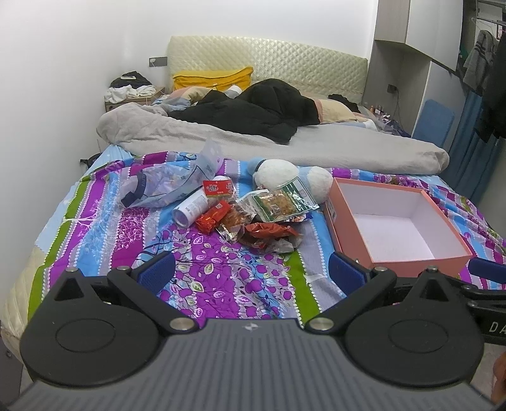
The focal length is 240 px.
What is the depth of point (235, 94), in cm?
122.5
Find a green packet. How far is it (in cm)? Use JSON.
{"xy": [290, 200], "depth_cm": 61.8}
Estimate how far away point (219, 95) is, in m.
1.050
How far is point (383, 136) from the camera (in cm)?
111.2
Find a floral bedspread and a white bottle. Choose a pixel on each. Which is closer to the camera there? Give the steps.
Floral bedspread: at (220, 279), depth ≈ 44.7 cm
White bottle: at (192, 207), depth ≈ 57.0 cm
Comparison: 44.7 < 57.0
Closer to the camera: floral bedspread
